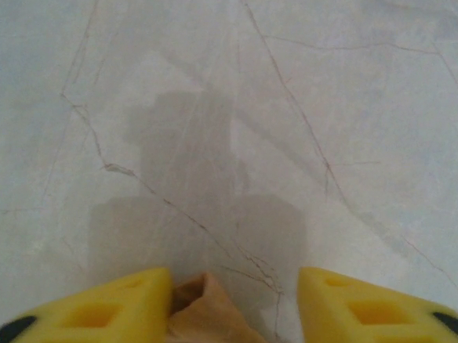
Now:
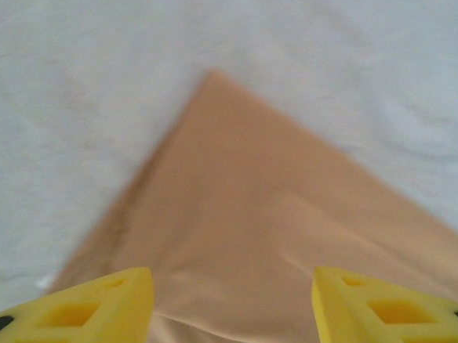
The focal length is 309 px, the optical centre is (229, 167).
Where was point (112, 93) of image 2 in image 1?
out of view
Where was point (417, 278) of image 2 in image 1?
out of view
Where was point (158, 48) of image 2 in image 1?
out of view
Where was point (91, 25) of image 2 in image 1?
out of view
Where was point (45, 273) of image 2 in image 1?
out of view
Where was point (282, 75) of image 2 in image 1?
out of view
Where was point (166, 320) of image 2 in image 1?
out of view
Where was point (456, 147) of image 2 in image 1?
out of view
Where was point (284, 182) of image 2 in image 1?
out of view
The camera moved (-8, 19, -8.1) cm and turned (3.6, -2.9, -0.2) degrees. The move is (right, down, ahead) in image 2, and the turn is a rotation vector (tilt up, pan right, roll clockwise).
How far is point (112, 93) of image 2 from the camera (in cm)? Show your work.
In image 1: out of view, so can't triangulate
Depth by eye ~ 16.7 cm
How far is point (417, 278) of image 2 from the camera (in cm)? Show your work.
In image 1: out of view, so can't triangulate
Depth by eye ~ 19.3 cm
